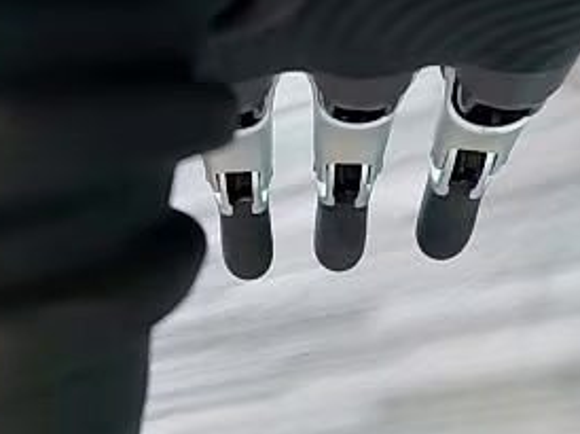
Which one is less deep in the scene, the point at column 64, row 259 or the point at column 356, row 367?
The point at column 64, row 259
So how far away from us is the point at column 231, row 350 in this picture? Roughly is fine.
Approximately 59 cm
What's the z-distance of the point at column 329, row 407 from the camera? Roughly is fine.
Approximately 54 cm
